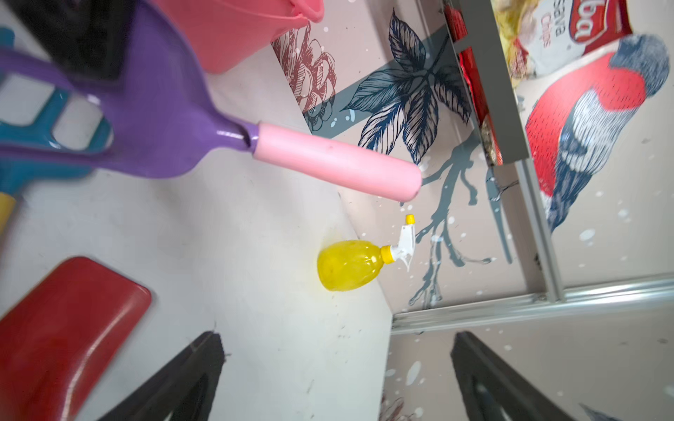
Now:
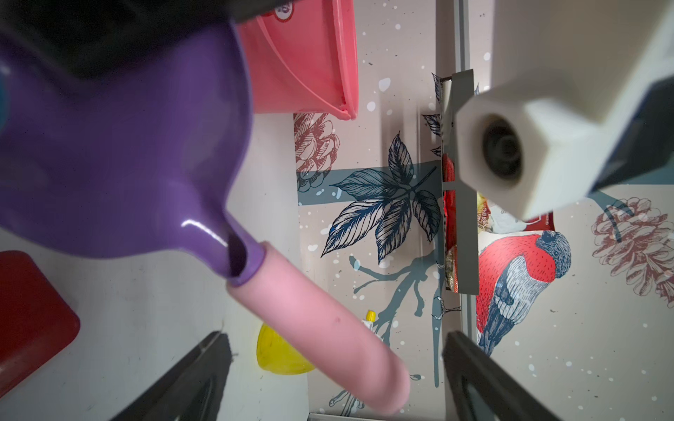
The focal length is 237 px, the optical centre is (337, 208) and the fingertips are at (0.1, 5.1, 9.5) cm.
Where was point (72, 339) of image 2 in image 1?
[146, 308]
